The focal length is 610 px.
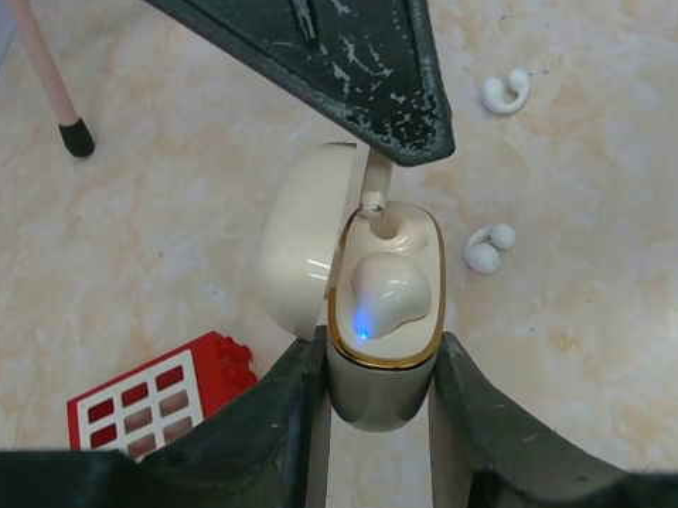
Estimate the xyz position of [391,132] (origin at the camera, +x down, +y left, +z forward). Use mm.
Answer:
(-25, -11, 126)

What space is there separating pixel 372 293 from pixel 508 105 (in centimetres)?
26.2

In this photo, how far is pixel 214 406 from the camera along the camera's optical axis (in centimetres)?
30.2

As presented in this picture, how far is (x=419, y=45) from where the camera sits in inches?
4.77

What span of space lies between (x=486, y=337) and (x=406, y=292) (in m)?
0.20

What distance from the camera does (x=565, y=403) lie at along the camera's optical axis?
0.878ft

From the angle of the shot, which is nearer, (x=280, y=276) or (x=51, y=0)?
(x=280, y=276)

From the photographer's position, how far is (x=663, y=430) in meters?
0.25

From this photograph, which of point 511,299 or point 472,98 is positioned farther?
point 472,98

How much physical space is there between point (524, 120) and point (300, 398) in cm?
27.5

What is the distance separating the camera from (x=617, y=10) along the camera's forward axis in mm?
341

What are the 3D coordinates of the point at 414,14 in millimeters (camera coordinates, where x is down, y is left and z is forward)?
(-47, -15, 119)

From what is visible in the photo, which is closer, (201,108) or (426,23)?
(426,23)

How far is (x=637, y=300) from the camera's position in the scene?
27.3 centimetres

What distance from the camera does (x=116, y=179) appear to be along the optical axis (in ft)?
1.48

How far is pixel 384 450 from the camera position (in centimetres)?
29.2

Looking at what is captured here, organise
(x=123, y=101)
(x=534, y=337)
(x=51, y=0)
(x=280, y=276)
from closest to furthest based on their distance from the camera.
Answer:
(x=280, y=276) < (x=534, y=337) < (x=123, y=101) < (x=51, y=0)

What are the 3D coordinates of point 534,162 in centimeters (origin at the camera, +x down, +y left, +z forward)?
(-4.9, -10.5, 32.3)

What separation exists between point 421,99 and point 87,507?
0.11m

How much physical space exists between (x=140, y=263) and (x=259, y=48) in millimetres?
312

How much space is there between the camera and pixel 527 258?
30.3 centimetres

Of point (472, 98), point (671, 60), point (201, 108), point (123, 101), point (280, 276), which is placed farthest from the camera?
point (123, 101)

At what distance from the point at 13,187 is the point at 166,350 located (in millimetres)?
225
